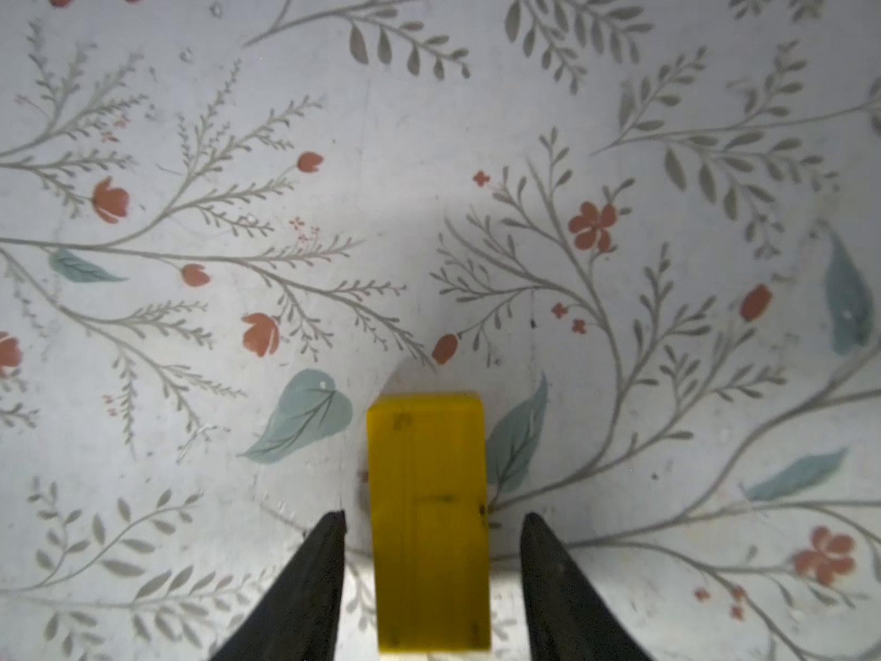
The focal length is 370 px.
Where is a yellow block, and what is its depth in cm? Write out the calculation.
Pixel: (425, 430)
Edge pixels: (372, 525), (487, 520)
Span in the image = √((487 − 372)² + (525 − 520)²) = 115 px
Actual span ≈ 2.9 cm
Depth = focal length × actual span ÷ span in the image = 370 × 2.9 ÷ 115 = 9.3 cm
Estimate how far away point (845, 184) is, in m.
0.10
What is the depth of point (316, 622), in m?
0.08
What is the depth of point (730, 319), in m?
0.10
